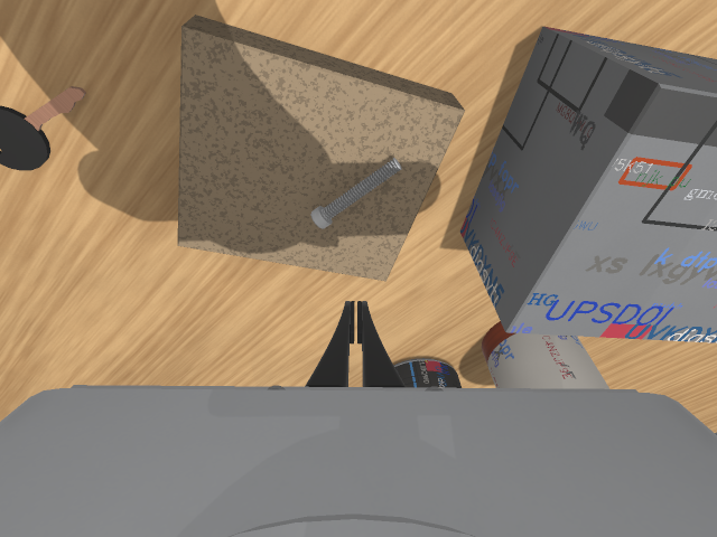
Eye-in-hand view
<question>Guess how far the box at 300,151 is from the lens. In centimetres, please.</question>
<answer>about 16.3cm</answer>
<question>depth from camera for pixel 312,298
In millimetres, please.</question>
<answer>about 250mm</answer>
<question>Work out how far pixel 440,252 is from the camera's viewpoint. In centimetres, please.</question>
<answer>about 23.4cm</answer>
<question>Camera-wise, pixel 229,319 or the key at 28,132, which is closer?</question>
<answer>the key at 28,132</answer>
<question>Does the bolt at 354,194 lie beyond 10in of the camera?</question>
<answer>no</answer>
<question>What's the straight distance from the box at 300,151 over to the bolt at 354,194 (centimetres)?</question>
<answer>about 2.8cm</answer>
